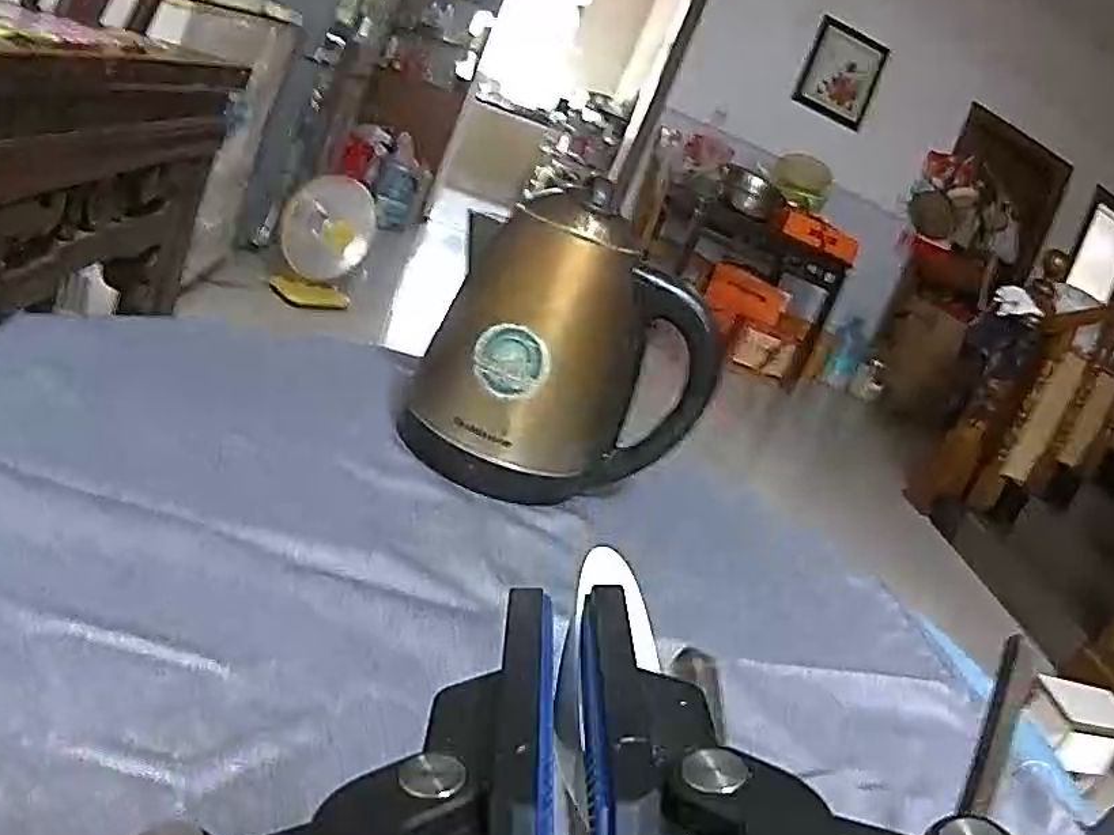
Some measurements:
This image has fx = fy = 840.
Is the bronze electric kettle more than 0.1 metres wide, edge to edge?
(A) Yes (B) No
(A) Yes
